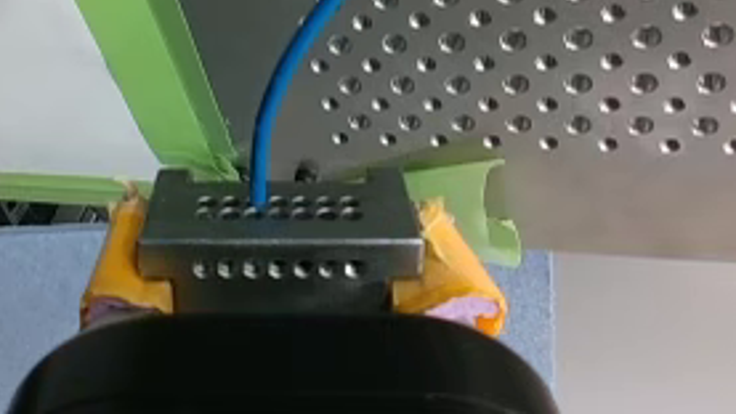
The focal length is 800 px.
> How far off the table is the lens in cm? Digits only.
22.0
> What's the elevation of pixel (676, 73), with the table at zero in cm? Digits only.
0.0
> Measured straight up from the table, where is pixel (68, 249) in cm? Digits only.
1.8
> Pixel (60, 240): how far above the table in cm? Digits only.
1.6
